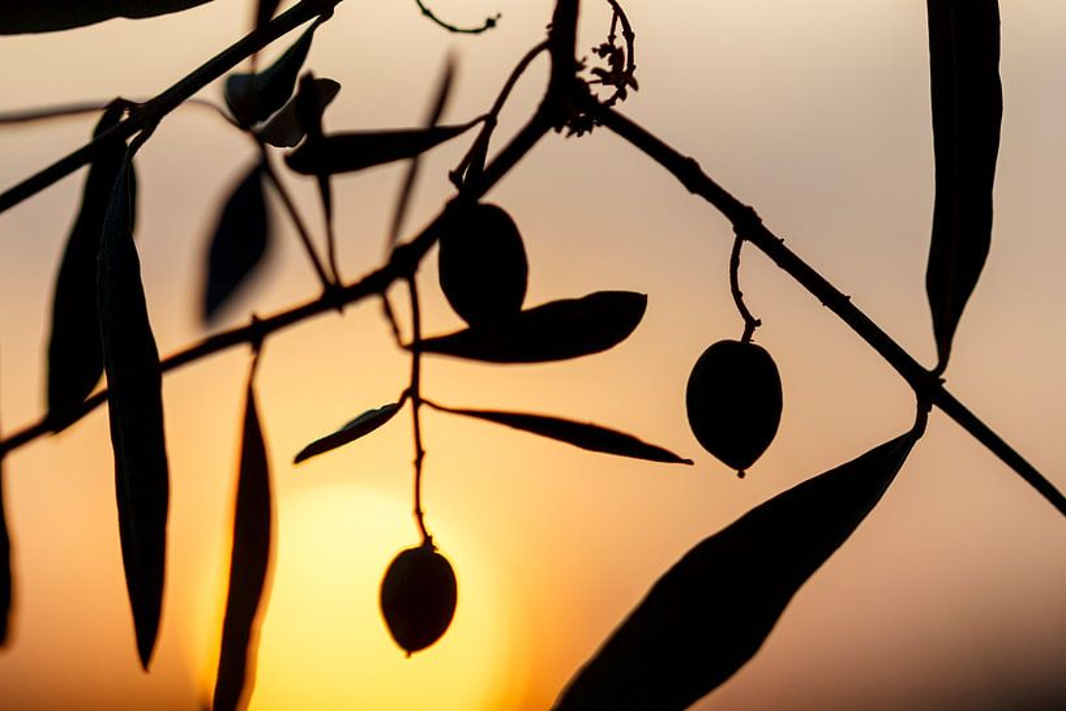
(1) What distance is the point at (140, 403) from the camera at?
Solution: 0.202 m.
(2) For this image, determine the depth of the hanging olive at (735, 402).
Solution: 0.226 m.
(3) How far is the point at (966, 31) from me, looking through this camera?
Solution: 0.214 m.
(4) Say the depth of the leaf silhouette at (133, 418).
Solution: 0.201 m.
